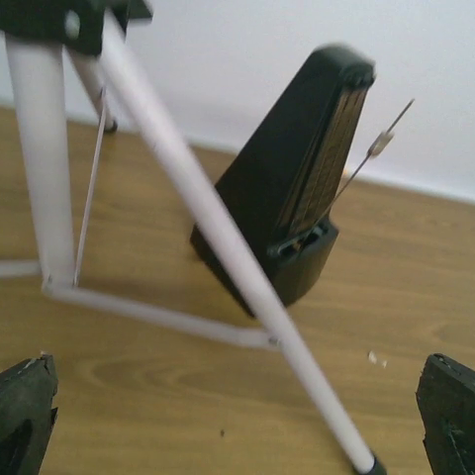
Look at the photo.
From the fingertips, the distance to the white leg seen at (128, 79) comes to 4.1 inches.
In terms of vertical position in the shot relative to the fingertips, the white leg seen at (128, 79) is further up.
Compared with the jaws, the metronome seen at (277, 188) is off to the right.
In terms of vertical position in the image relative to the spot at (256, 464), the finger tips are further up.
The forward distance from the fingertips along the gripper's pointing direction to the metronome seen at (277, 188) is 7.4 inches.
